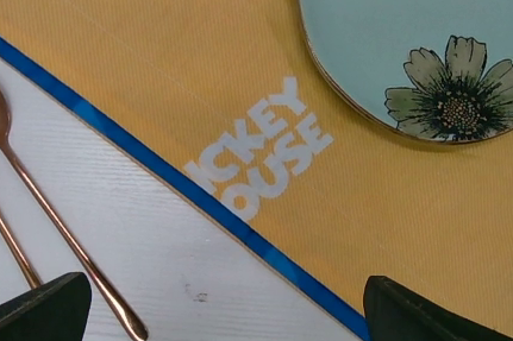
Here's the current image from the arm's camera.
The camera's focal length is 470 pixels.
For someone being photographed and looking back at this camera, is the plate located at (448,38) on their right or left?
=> left
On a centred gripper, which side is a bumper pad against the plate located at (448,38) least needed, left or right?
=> left
